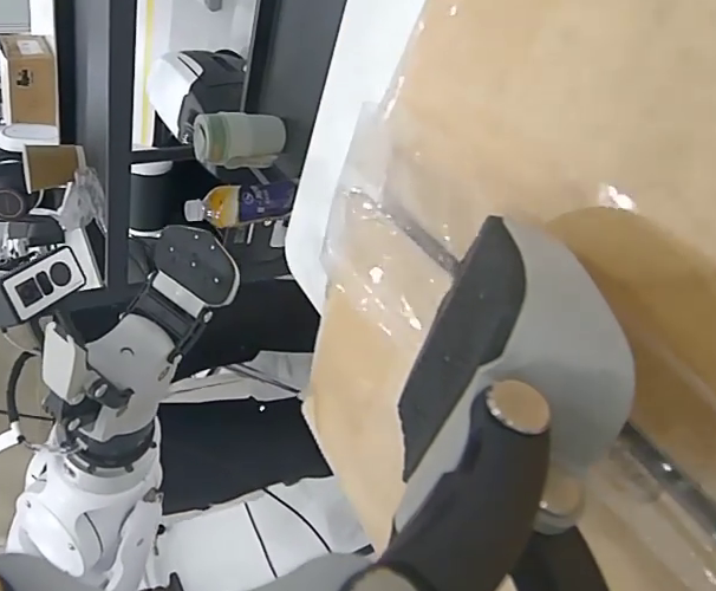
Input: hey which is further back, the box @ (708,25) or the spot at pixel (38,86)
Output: It's the spot at pixel (38,86).
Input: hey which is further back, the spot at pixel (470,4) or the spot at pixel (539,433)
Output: It's the spot at pixel (470,4).
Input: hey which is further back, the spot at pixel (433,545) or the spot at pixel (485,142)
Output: It's the spot at pixel (485,142).
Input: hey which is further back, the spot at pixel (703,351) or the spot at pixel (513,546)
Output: It's the spot at pixel (703,351).
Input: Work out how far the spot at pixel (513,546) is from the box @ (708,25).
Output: approx 7.8 centimeters
